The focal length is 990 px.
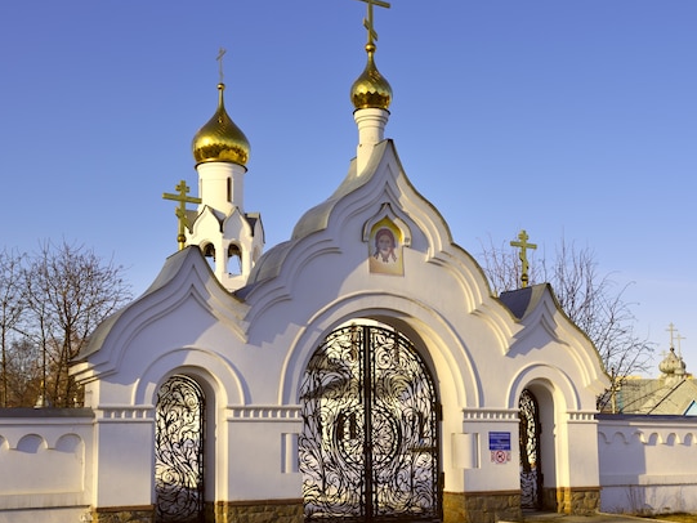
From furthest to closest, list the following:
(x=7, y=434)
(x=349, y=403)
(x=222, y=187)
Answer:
(x=222, y=187) > (x=349, y=403) > (x=7, y=434)

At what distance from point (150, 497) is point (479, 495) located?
5.02 metres

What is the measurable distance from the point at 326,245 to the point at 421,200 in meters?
1.80

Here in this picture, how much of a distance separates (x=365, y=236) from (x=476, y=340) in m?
2.47

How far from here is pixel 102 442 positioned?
12.5 m

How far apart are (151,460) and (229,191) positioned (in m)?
13.9

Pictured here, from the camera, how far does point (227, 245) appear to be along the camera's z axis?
82.9ft

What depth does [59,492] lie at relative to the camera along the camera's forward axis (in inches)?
489

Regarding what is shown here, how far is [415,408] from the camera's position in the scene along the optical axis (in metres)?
15.2

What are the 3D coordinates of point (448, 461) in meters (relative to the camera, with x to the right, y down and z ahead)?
(1.52, 3.04, 15.02)

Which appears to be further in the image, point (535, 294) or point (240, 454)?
point (535, 294)

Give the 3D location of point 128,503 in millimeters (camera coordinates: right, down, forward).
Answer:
(-2777, 3046, 12580)

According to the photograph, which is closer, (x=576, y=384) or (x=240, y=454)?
(x=240, y=454)

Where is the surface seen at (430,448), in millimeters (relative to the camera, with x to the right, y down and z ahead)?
(1264, 2873, 15189)

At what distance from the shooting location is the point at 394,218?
14816 millimetres

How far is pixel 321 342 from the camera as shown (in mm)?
14247

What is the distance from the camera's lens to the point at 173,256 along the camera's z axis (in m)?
13.7

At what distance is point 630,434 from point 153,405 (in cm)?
855

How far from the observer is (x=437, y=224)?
15.2 m

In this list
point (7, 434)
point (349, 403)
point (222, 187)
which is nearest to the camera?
point (7, 434)

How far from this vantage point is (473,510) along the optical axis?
14.8m

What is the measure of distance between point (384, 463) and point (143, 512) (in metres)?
3.80

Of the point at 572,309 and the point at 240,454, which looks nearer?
the point at 240,454
